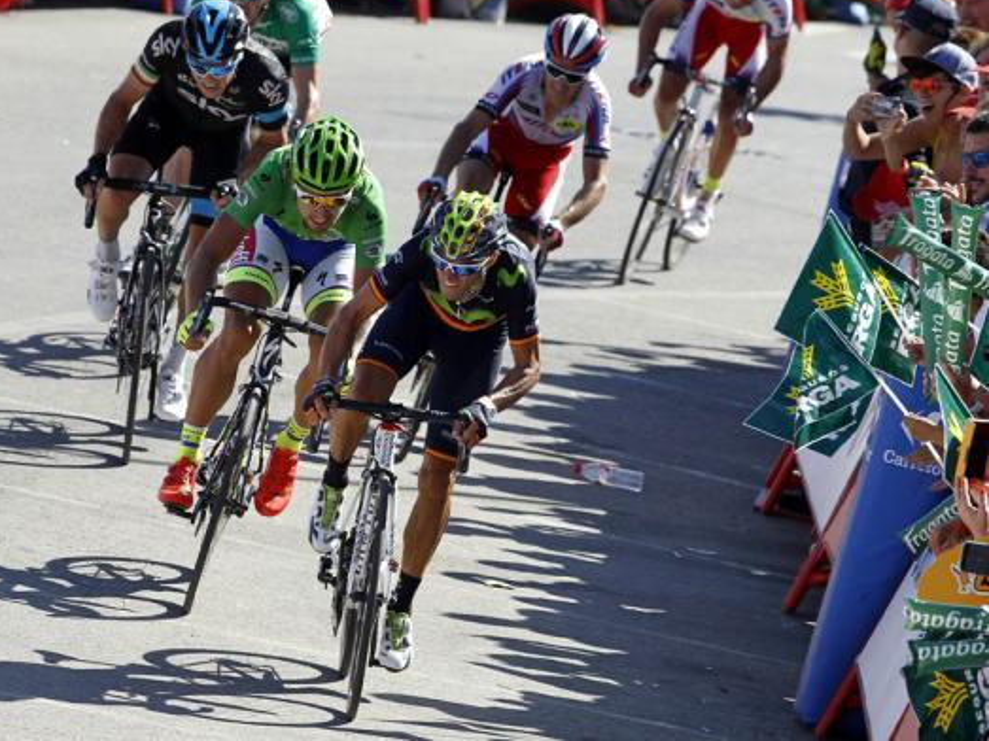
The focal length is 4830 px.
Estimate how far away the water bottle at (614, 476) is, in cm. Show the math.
Opposite edges: (574, 467), (644, 482)
True span ≈ 37.1 cm
Apparent span = √((644 − 574)² + (482 − 467)²) = 72 px
Distance from the camera = focal length × true span ÷ apparent span = 4830 × 37.1 ÷ 72 = 2488.8 cm
